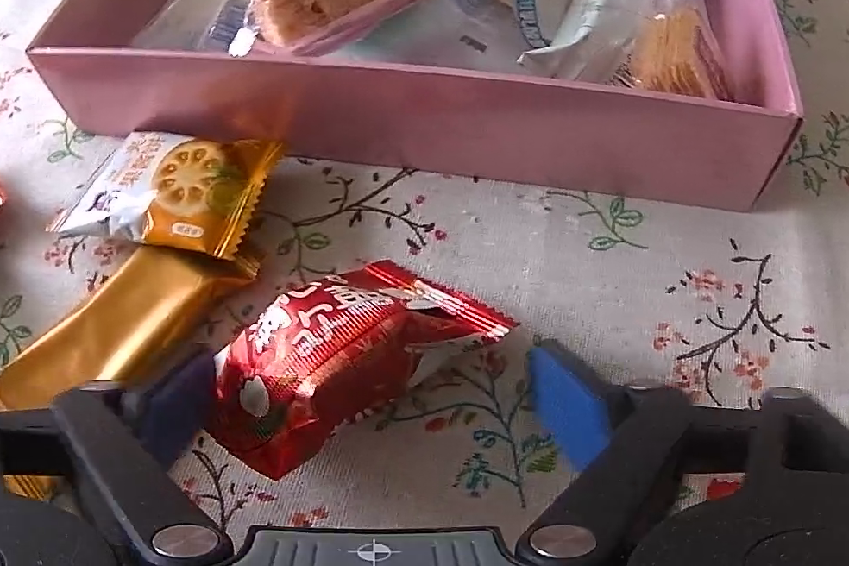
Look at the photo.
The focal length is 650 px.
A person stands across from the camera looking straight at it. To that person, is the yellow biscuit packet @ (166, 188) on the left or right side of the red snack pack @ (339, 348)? Right
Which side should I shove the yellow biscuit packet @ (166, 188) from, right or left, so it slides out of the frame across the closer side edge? Right
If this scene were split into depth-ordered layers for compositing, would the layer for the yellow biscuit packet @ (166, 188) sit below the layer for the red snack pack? Yes
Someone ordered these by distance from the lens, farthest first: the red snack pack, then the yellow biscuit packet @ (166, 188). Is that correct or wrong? Wrong
